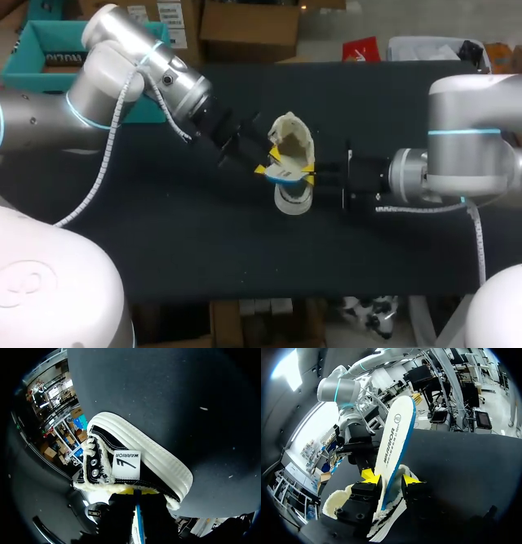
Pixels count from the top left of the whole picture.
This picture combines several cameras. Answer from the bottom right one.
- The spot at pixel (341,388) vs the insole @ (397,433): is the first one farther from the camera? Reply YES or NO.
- YES.
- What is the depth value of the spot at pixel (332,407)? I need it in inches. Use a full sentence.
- The depth of the spot at pixel (332,407) is 132.7 inches.
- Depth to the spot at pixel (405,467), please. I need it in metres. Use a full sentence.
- The distance from the camera to the spot at pixel (405,467) is 0.173 metres.
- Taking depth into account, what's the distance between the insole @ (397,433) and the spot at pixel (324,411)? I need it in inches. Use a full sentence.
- The distance from the insole @ (397,433) to the spot at pixel (324,411) is 190.6 inches.
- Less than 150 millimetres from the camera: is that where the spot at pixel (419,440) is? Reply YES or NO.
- NO.
